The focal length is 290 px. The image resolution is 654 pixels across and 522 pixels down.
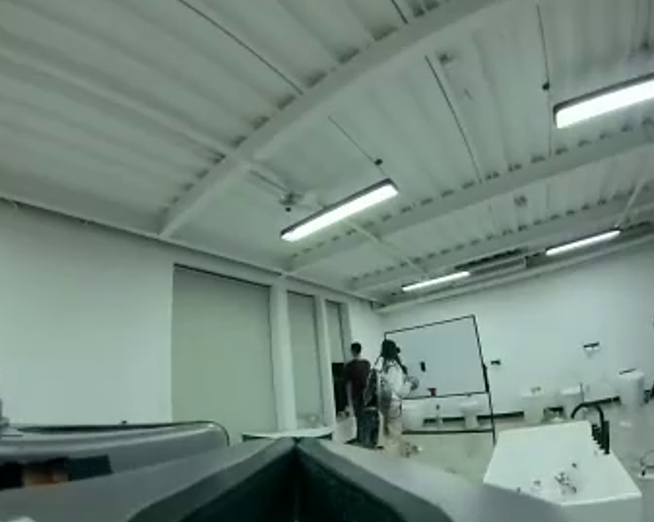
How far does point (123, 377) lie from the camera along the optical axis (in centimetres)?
257.7

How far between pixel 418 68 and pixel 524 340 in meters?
4.897

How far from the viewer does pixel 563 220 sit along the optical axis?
4.020 meters

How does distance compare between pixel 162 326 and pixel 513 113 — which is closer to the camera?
pixel 513 113

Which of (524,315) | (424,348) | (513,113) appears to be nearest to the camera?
(513,113)

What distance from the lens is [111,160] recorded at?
218.7cm

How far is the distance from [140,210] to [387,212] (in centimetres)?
292.9

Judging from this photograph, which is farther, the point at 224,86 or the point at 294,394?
the point at 294,394

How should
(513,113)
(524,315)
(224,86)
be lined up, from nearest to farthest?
(224,86) → (513,113) → (524,315)

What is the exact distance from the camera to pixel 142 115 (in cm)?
188.8

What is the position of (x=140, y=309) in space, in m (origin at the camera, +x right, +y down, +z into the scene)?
(-2.123, 0.517, 2.955)

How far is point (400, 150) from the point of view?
2.663 meters

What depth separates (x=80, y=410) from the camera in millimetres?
2142

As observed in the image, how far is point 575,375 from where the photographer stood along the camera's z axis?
13.212 ft

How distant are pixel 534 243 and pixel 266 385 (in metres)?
5.028

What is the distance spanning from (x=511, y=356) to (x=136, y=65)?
20.747 feet

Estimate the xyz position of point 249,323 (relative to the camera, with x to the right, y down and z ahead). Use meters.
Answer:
(-1.170, 0.926, 4.255)

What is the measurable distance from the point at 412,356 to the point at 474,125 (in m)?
2.952

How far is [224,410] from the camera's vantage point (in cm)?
347.9

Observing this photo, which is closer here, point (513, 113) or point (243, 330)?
point (513, 113)

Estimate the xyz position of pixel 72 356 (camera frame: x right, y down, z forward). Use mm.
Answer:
(-2561, 899, 2263)

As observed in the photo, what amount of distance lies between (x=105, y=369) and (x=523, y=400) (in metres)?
6.368

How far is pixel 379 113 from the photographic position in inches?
87.94
